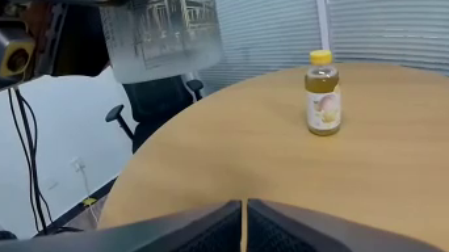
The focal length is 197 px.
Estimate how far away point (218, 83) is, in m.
1.435
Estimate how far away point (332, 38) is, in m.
0.775
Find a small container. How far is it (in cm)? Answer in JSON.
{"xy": [159, 12], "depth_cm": 7.9}
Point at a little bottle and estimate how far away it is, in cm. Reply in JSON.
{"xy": [319, 96], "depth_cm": 35.7}
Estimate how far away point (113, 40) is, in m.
0.081
